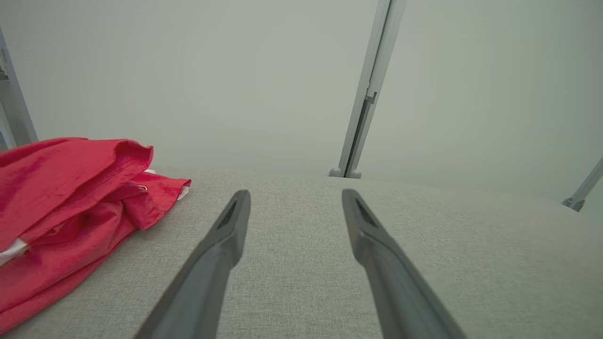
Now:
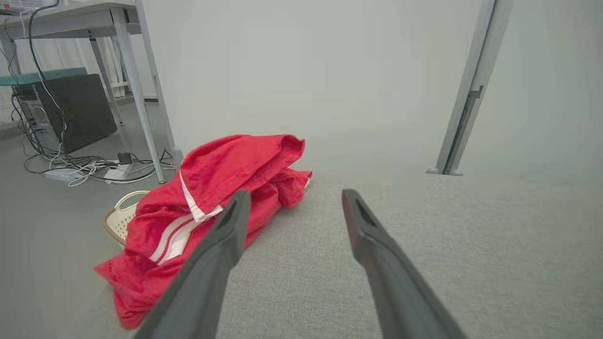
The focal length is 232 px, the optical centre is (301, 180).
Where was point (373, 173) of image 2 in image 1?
[266, 178]
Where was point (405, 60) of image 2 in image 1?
[308, 60]
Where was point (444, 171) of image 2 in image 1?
[346, 171]
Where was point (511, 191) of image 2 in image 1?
[390, 195]
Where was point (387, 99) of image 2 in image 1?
[292, 98]
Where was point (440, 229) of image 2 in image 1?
[317, 241]
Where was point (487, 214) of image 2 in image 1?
hidden
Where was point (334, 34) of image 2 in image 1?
[233, 22]
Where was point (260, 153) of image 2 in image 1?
[85, 164]
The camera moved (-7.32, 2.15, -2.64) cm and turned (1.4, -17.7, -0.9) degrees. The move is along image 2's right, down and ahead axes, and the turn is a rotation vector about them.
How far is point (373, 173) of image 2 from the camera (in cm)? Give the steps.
In image 1: (266, 178)
Lens distortion: small
Corrected for the turn = (266, 178) rotated by (-1.4, 17.7, 0.9) degrees = (338, 184)
Disparity in x = 338 - 373 = -35 px
Pixels from centre = 338 - 301 = 37 px
Depth = (focal length * move right - pixels from centre * move ahead) / disparity = (232 * (-7.32) - 37 * (-2.64)) / (-35) = (-1698.24 - (-97.68)) / (-35) = -1600.56 / (-35) = 45.7 cm
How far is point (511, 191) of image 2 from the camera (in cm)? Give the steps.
In image 1: (390, 195)
Lens distortion: too large to triangulate
Estimated depth ≈ 38.2 cm
